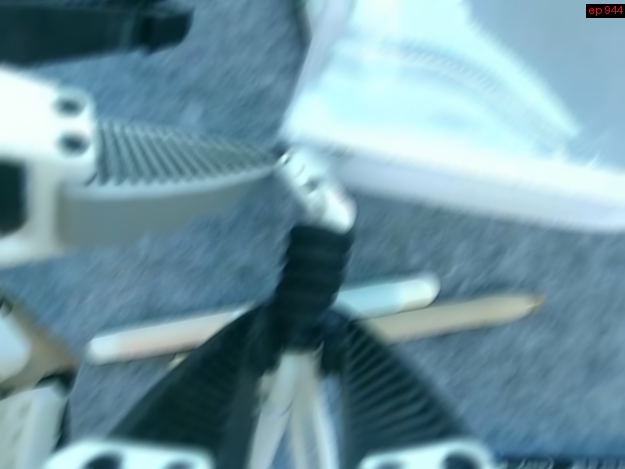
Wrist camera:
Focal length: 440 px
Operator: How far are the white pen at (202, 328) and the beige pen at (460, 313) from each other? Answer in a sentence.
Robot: They're about 9.7 centimetres apart.
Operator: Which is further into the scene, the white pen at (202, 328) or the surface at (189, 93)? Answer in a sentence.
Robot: It's the surface at (189, 93).
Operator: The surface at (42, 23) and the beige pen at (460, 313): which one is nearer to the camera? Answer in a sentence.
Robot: I'd say the surface at (42, 23).
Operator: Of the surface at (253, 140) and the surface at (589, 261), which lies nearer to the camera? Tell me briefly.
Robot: Going with the surface at (589, 261).
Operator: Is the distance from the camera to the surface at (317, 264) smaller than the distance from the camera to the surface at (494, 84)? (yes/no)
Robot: Yes
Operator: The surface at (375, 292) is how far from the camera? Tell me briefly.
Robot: About 16.6 centimetres.
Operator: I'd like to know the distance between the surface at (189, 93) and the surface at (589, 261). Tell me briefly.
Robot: Close to 18.0 centimetres.
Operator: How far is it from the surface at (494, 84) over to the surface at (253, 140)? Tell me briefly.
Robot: 10.3 centimetres or so.
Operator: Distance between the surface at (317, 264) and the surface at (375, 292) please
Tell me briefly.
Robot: Somewhere around 5.7 centimetres.
